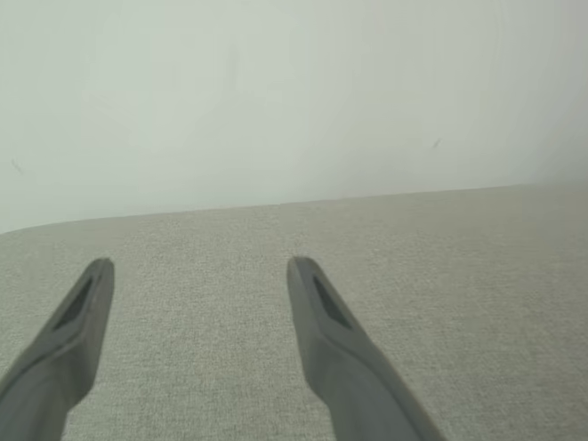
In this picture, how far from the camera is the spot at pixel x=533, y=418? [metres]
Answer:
0.231m
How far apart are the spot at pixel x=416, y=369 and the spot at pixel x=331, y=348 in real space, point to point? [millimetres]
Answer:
187mm
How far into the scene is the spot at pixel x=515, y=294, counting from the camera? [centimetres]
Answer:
31.5cm
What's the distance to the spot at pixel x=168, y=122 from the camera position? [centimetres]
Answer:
58.1cm
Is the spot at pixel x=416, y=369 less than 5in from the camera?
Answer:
nope
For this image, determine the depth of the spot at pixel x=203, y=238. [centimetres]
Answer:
39.3cm
